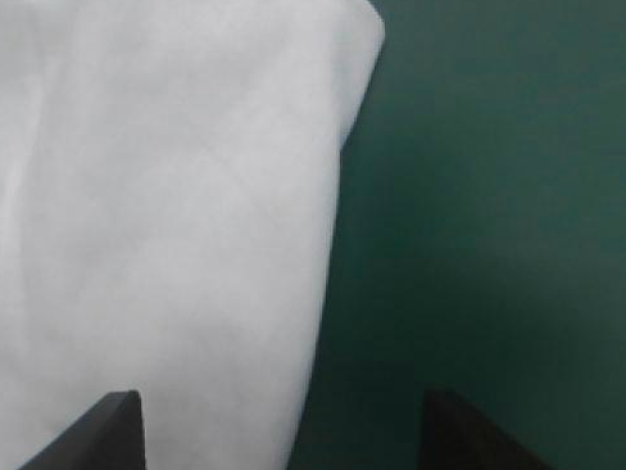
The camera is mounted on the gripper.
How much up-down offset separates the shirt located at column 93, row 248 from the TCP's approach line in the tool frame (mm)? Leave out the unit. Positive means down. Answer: -22
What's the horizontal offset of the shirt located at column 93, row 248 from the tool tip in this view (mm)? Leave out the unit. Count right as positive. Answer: -46
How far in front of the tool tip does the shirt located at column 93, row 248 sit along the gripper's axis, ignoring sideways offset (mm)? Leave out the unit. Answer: 47
